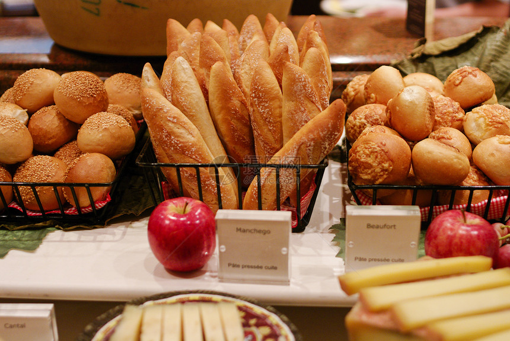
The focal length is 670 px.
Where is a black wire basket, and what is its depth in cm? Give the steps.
Location: (252, 168)
Edge pixels: (137, 164), (316, 194)
Span in pixels = √((316 − 137)² + (194 − 164)²) = 181 px
Real span ≈ 21.4 cm
Distance = focal length × real span ÷ span in pixels = 670 × 21.4 ÷ 181 = 79.2 cm
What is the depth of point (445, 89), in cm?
88.5
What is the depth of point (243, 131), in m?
0.805
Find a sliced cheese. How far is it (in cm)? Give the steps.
Location: (412, 271)
Edge pixels: (340, 281), (491, 260)
Span in pixels = √((491 − 340)² + (281 − 260)²) = 152 px
Real span ≈ 14.2 cm
Distance = focal length × real span ÷ span in pixels = 670 × 14.2 ÷ 152 = 62.6 cm
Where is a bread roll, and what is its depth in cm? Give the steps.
Location: (297, 153)
Edge pixels: (249, 208), (344, 105)
Span in pixels = √((344 − 249)² + (208 − 105)²) = 140 px
Real span ≈ 15.5 cm
Distance = focal length × real span ÷ span in pixels = 670 × 15.5 ÷ 140 = 74.2 cm
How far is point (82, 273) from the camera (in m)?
0.739
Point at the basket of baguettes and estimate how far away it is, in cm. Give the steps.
Location: (242, 115)
Edge pixels: (142, 81), (332, 145)
Span in pixels = √((332 − 142)² + (145 − 81)²) = 200 px
Real span ≈ 23.3 cm
Distance = focal length × real span ÷ span in pixels = 670 × 23.3 ÷ 200 = 78.1 cm
